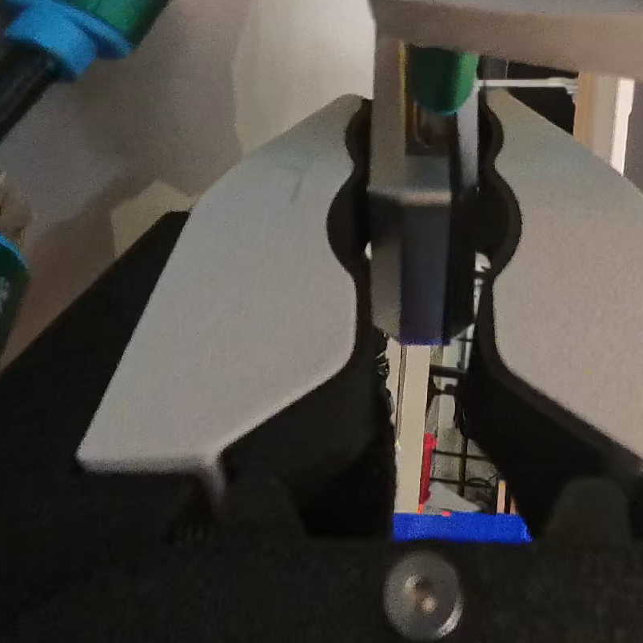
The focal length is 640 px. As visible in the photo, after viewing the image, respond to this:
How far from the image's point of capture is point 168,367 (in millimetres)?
78

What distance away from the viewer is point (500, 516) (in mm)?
388

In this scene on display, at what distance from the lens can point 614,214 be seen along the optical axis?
8.7 cm

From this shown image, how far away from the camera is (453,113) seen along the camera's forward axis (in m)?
0.092

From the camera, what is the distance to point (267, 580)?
0.192 feet

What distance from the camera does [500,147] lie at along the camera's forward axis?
10.1 cm

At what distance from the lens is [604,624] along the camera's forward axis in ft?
0.172

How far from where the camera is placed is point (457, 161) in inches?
3.79
